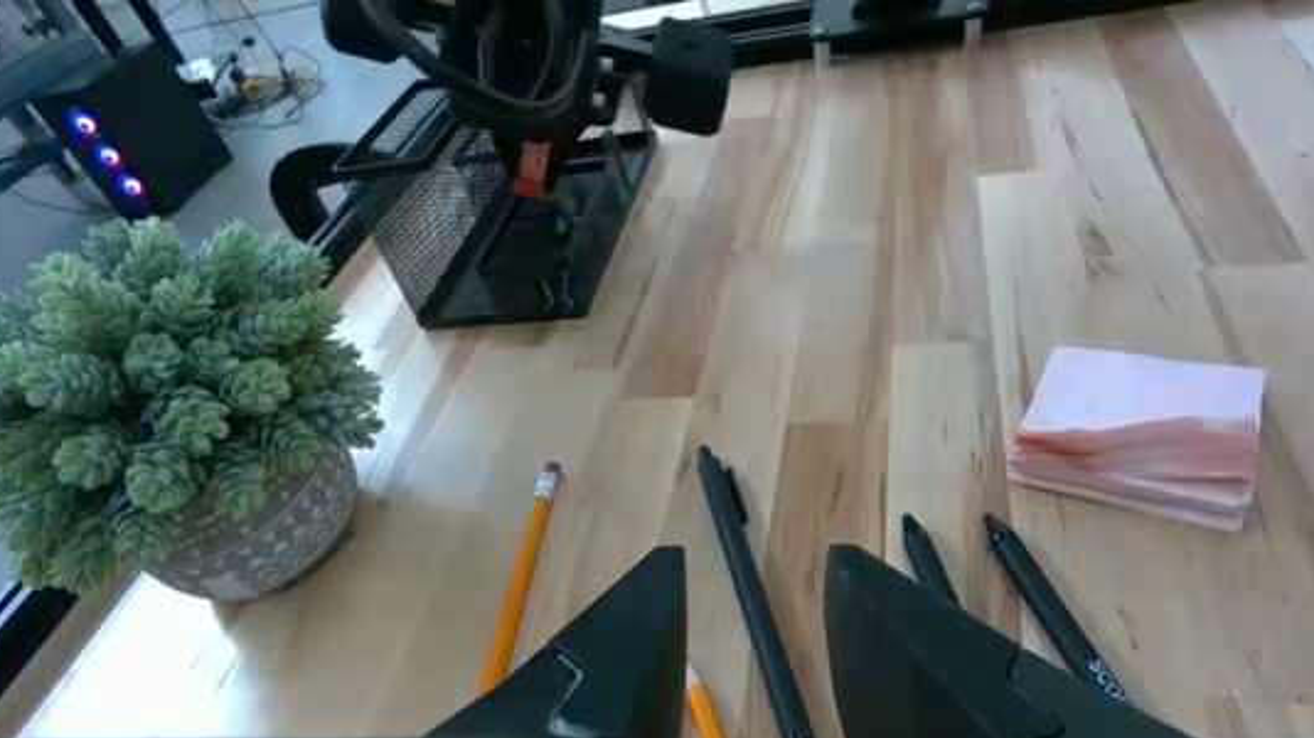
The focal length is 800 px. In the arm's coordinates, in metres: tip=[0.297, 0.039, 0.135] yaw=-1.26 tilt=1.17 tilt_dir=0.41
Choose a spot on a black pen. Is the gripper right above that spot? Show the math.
Black pen: pixel (766, 638)
Going straight down, the gripper lands: below the image
Offset right in the image ≈ -0.020 m
Offset up in the image ≈ 0.085 m
Image right, in the arm's axes = (cos(yaw), sin(yaw)) = (cos(-1.26), sin(-1.26)) = (0.306, -0.952)
Image up, in the arm's axes = (-sin(yaw), cos(yaw)) = (0.952, 0.306)
Move = offset right × image right + offset up × image up = -0.020 × (0.306, -0.952) + 0.085 × (0.952, 0.306) = (0.075, 0.045) m
New position = tip + move = (0.297, 0.039) + (0.075, 0.045) = (0.372, 0.084) m
Length of the move = √(0.075² + 0.045²) = 0.087 m
Lined up (within 0.02 m)? 0.087 ≥ 0.02, so no
